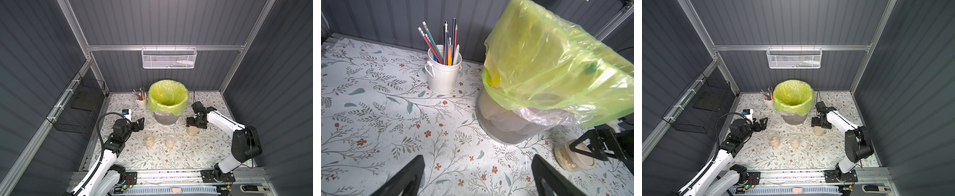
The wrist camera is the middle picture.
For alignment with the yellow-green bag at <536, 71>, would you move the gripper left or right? right
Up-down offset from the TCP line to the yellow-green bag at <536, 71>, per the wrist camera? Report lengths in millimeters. up: 51
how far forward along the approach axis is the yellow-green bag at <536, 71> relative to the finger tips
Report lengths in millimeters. 81
